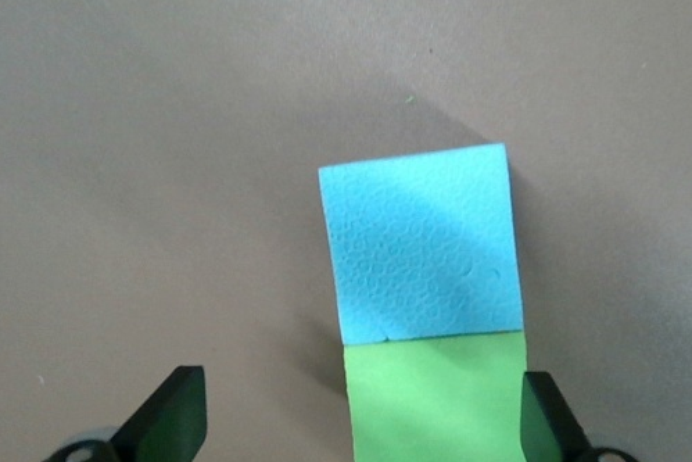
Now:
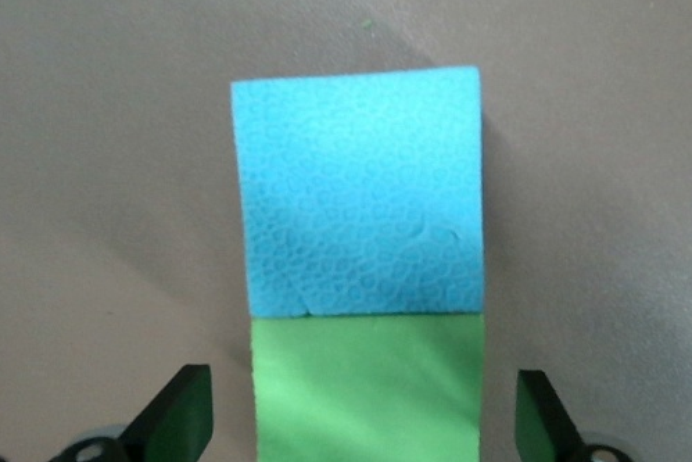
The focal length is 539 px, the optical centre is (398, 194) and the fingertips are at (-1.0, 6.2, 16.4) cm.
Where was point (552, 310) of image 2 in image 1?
[583, 323]
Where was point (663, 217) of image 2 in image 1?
[671, 238]
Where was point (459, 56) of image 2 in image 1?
[487, 120]
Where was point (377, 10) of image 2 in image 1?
[417, 87]
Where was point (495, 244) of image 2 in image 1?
[530, 271]
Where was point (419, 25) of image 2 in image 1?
[452, 97]
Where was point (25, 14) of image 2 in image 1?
[137, 113]
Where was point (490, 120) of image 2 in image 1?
[517, 169]
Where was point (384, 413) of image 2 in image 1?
[452, 414]
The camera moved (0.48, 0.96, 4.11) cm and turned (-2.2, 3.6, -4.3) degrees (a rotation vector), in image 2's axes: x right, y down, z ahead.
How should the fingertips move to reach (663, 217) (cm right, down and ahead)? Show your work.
Same point in image 1: (671, 238)
Lens distortion: small
Corrected for the turn = (671, 238) rotated by (2.2, -3.6, 4.3) degrees = (626, 235)
Shift in x = 626 - 663 = -37 px
Pixels from centre = 626 - 398 = 228 px
Depth = (focal length * move right - pixels from centre * move ahead) / shift = (539 * 0.48 - 228 * 4.11) / (-37) = (258.72 - 937.08) / (-37) = -678.36 / (-37) = 18.3 cm
Right of the camera = (x - centre x) * depth / focal length = (663 - 398) * 18.3 / 539 = 9.0 cm
Down from the camera = (y - centre y) * depth / focal length = (217 - 194) * 18.3 / 539 = 0.8 cm
Offset = (right, down, depth) - fingertips = (9.0, 0.8, 18.3) - (-1.0, 6.2, 16.4) = (10.0, -5.4, 1.9) cm
Between the fingers? no
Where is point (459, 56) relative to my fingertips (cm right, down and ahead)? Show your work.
Same point in image 1: (487, 120)
Lens distortion: small
Corrected for the turn = (487, 120) rotated by (2.2, -3.6, 4.3) degrees = (459, 105)
Shift in y = 105 - 56 = 49 px
Pixels from centre = 105 - 194 = -89 px
Depth = (focal length * move down - pixels from centre * move ahead) / shift = (539 * 0.96 - (-89) * 4.11) / 49 = (517.44 - (-365.79)) / 49 = 883.23 / 49 = 18.0 cm
Right of the camera = (x - centre x) * depth / focal length = (459 - 398) * 18.0 / 539 = 2.0 cm
Down from the camera = (y - centre y) * depth / focal length = (56 - 194) * 18.0 / 539 = -4.6 cm
Offset = (right, down, depth) - fingertips = (2.0, -4.6, 18.0) - (-1.0, 6.2, 16.4) = (3.0, -10.8, 1.6) cm
Between the fingers? no
